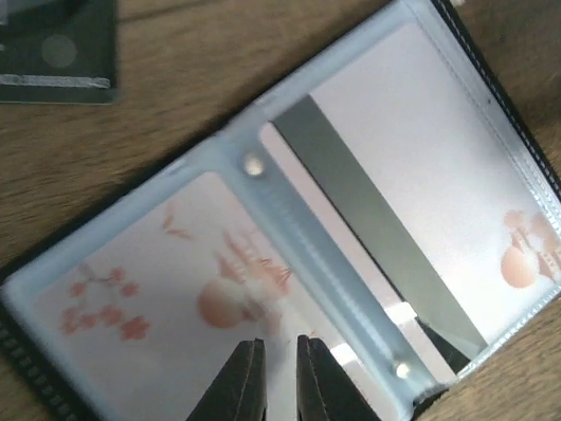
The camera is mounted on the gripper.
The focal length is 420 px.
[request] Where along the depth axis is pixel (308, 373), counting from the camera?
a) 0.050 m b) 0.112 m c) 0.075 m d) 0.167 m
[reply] c
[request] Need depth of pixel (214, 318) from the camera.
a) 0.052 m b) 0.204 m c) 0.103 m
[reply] c
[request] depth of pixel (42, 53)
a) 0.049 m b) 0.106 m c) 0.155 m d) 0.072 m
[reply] b
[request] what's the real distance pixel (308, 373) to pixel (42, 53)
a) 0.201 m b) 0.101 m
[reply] b
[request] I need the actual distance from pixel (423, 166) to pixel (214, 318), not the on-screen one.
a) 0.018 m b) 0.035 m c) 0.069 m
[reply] c
